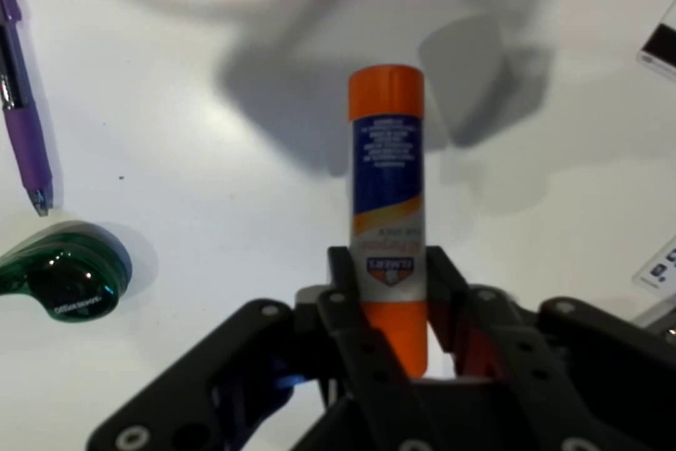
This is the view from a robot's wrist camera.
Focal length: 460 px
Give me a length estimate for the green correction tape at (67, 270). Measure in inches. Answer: Looks like 2.4 in.
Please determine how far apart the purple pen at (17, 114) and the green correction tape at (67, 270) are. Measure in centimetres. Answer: Roughly 7.7 cm.
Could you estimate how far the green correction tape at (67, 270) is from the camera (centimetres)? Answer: I'd say 23.3 cm.
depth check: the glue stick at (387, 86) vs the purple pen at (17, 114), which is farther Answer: The purple pen is more distant.
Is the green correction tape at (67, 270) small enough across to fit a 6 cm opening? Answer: Yes.
